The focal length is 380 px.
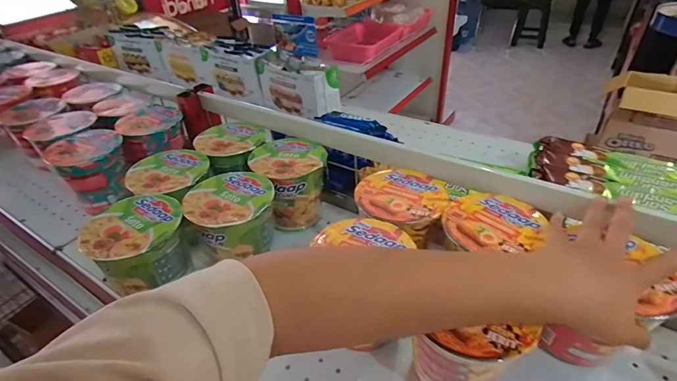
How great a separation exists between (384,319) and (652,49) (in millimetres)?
2296

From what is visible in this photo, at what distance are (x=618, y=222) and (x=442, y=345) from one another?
0.208 m

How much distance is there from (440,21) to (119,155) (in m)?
2.154

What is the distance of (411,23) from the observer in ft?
6.913

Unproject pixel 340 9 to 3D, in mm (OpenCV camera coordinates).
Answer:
(8, -834, 1738)

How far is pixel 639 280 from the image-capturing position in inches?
12.49

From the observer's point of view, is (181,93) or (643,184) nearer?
(643,184)

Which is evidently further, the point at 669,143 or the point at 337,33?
the point at 337,33

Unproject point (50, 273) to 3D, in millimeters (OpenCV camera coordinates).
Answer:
(-645, 186, 844)

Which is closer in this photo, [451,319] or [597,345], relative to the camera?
[451,319]

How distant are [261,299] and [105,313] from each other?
0.090m

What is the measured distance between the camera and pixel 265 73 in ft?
2.647

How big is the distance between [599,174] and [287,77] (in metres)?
0.562

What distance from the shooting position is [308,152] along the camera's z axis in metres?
0.540

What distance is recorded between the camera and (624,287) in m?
0.308

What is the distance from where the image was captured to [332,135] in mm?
559

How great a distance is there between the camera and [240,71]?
0.840m

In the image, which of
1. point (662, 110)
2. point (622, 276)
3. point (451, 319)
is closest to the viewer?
point (451, 319)

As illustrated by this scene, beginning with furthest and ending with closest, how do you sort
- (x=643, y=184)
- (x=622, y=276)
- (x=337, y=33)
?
(x=337, y=33) > (x=643, y=184) > (x=622, y=276)

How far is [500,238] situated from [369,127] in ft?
1.125

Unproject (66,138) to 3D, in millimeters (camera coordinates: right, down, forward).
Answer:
(-427, -82, 591)

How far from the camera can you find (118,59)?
106.5 cm

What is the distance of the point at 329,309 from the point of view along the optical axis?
25.7cm
